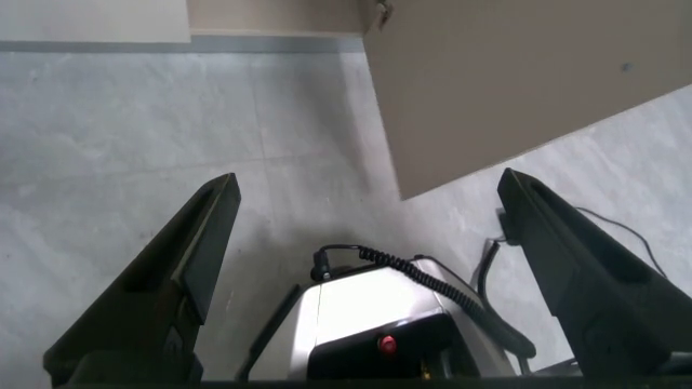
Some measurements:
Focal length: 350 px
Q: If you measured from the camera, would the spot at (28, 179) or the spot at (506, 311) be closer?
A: The spot at (28, 179).
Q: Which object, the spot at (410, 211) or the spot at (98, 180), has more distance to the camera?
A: The spot at (410, 211).
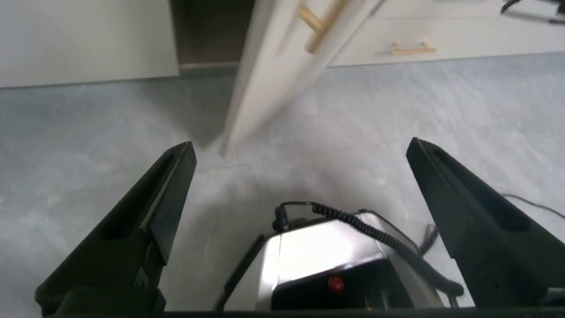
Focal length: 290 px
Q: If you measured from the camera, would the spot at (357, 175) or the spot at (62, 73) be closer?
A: The spot at (62, 73).
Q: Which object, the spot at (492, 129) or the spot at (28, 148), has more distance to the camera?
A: The spot at (492, 129).
